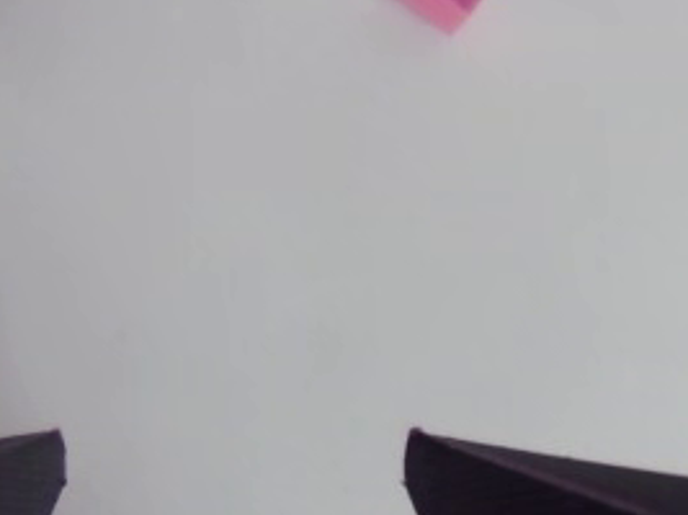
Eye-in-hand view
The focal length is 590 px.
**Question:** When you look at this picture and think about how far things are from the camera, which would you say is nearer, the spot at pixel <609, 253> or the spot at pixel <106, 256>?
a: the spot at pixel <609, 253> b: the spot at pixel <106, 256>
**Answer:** b

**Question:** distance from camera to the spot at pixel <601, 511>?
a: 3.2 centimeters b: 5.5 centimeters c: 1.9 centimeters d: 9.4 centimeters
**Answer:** b

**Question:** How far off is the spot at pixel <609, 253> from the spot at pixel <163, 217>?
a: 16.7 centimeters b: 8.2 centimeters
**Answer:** a

